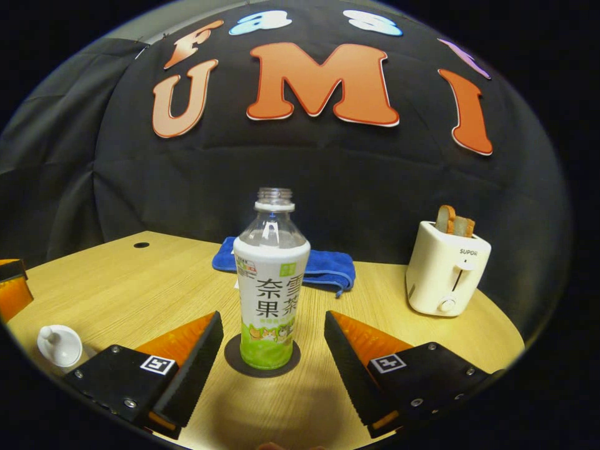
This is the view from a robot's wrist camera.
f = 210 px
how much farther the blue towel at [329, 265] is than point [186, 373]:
31.6 centimeters
